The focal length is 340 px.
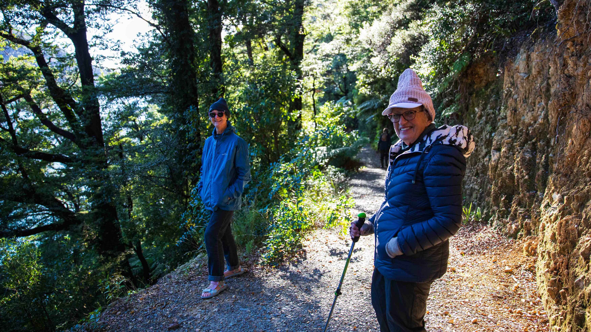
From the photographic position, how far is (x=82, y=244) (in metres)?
11.8

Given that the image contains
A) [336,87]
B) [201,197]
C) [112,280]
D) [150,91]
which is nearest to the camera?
[201,197]

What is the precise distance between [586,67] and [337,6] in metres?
16.9

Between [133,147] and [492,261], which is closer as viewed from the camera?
[492,261]

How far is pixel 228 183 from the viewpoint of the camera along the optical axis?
13.1 ft

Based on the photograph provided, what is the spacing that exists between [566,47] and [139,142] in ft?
41.5

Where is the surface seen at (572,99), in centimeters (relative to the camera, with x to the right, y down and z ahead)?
(313, -75, 389)

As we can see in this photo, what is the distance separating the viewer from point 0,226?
33.1 feet

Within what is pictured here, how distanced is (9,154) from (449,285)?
13.0 m

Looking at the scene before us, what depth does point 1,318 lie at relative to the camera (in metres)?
7.67

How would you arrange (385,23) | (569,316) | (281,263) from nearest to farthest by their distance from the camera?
(569,316)
(281,263)
(385,23)

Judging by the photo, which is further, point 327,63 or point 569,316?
point 327,63

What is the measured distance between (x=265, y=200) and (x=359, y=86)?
49.2 ft

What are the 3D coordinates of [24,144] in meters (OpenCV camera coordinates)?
(-9.44, -0.75, 11.99)

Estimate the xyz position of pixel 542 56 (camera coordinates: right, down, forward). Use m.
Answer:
(3.31, -1.47, 4.62)

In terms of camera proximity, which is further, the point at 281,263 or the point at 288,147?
the point at 288,147

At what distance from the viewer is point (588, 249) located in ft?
9.54

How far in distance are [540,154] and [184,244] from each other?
22.9 ft

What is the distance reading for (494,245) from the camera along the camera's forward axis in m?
4.91

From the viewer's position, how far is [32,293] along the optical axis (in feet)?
27.9

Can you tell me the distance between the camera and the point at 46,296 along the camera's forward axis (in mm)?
9078

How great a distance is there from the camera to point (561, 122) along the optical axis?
13.4ft

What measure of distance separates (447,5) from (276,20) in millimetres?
6418
